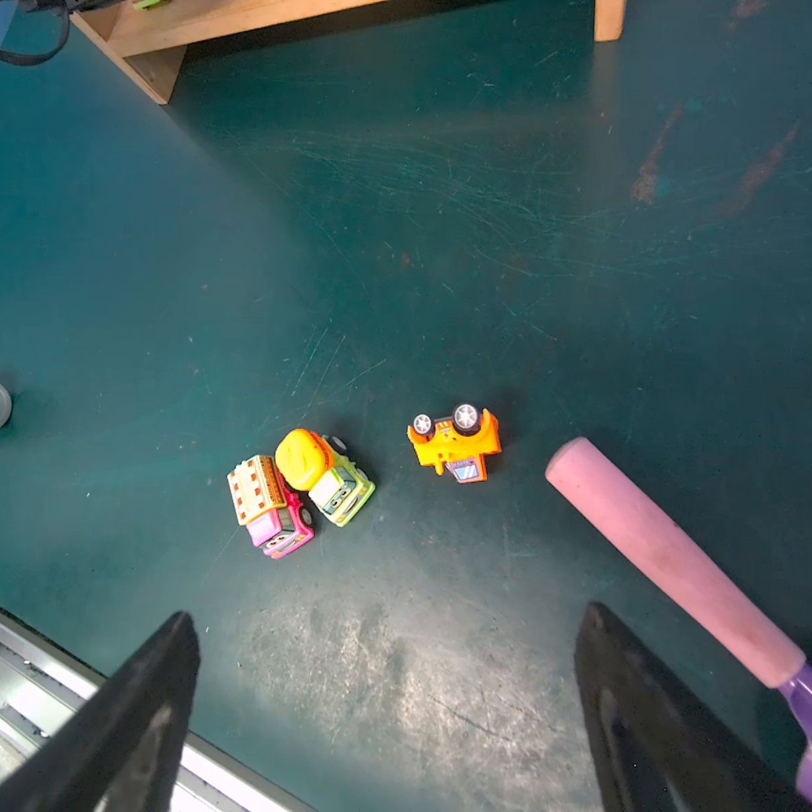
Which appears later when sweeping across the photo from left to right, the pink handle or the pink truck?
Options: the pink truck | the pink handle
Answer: the pink handle
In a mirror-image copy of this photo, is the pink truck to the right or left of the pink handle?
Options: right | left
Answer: right
